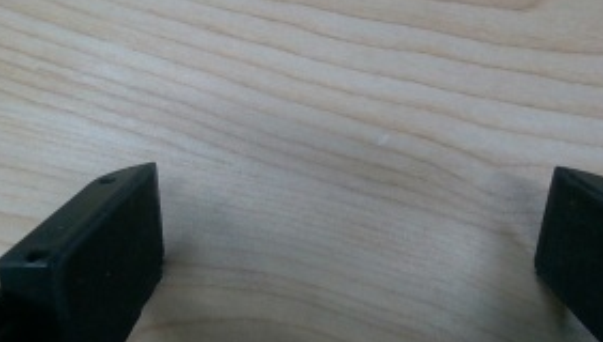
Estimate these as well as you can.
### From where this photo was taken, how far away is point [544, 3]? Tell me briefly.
Point [544, 3] appears at a camera distance of 13.8 cm.

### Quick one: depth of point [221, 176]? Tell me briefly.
Point [221, 176] has a depth from the camera of 11.4 cm.

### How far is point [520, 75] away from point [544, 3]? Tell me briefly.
The distance from point [520, 75] to point [544, 3] is 3.0 cm.

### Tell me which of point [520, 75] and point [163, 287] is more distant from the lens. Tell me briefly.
Between point [520, 75] and point [163, 287], the more distant from the lens is point [520, 75].

